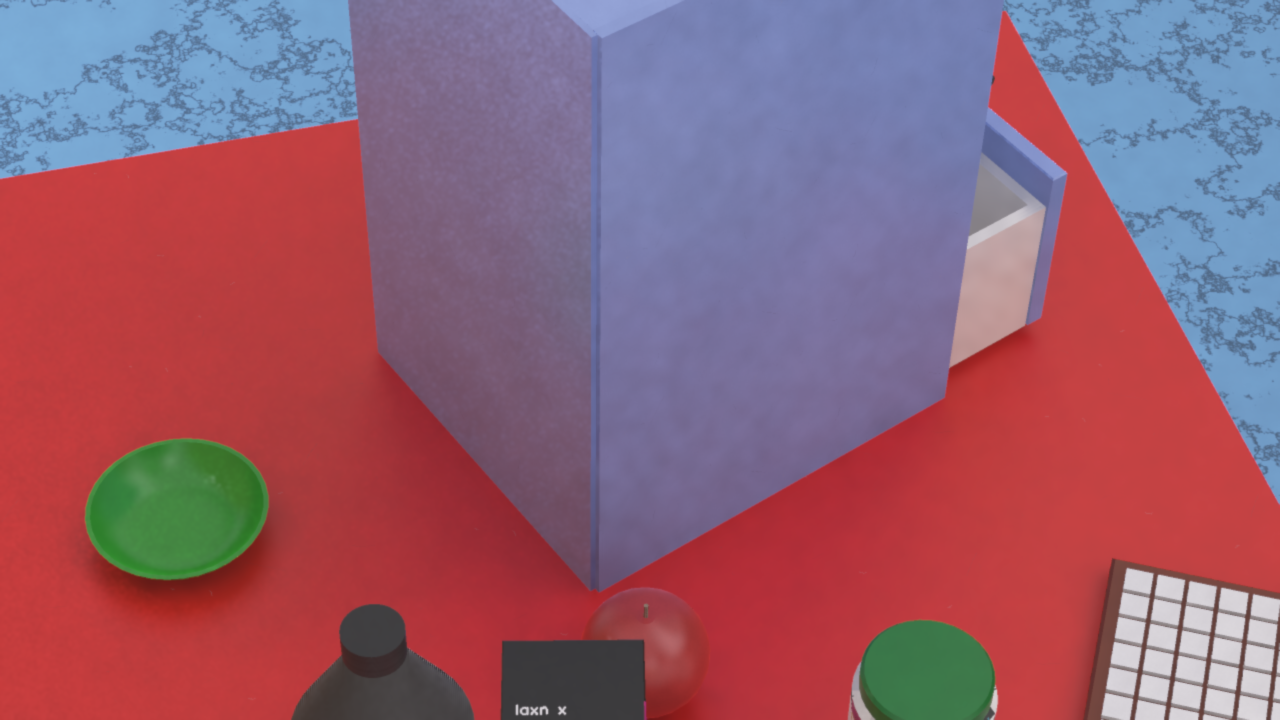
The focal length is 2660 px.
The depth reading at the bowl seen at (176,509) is 164 centimeters.
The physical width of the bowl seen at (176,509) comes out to 11 centimeters.
